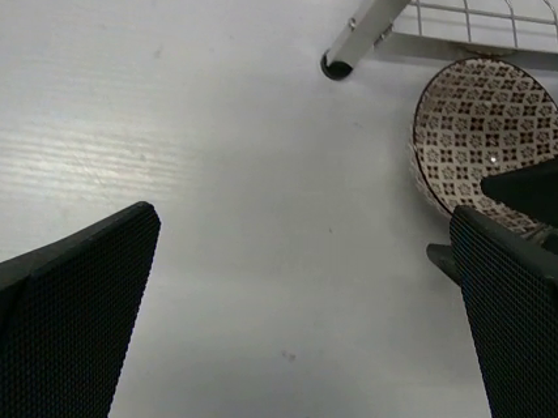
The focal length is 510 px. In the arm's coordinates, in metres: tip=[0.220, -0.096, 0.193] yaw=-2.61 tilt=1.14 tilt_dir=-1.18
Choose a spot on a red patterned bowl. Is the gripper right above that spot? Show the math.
Red patterned bowl: pixel (488, 120)
Going straight down, the gripper lands at: (228, 246)
Gap right in the picture ≈ 0.178 m
Gap up in the picture ≈ 0.094 m
Picture right, in the arm's axes = (cos(yaw), sin(yaw)) = (cos(-2.61), sin(-2.61)) = (-0.862, -0.507)
Picture up, in the arm's axes = (-sin(yaw), cos(yaw)) = (0.507, -0.862)
Move = gap right × picture right + gap up × picture up = 0.178 × (-0.862, -0.507) + 0.094 × (0.507, -0.862) = (-0.106, -0.171) m
New position = tip + move = (0.220, -0.096) + (-0.106, -0.171) = (0.114, -0.267) m
Distance to move = √((-0.106)² + (-0.171)²) = 0.201 m
Lined up (within 0.02 m)? 0.201 ≥ 0.02, so no
